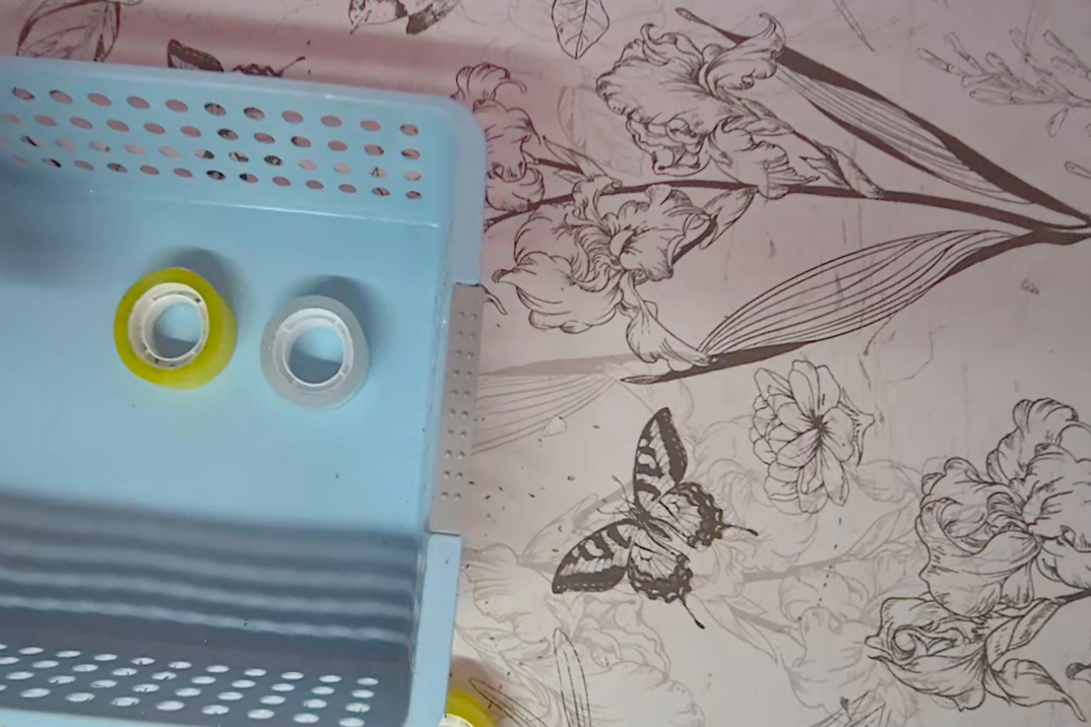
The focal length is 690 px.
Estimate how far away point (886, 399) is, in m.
0.32
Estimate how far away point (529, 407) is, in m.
0.31
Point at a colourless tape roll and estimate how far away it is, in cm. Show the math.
Position in the image: (311, 348)
Endpoints: (314, 296), (314, 408)
Apparent size = 408 − 296 = 112 px
Physical size ≈ 4.6 cm
Depth = focal length × physical size / apparent size = 690 × 4.6 / 112 = 28.3 cm
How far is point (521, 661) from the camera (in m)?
0.29
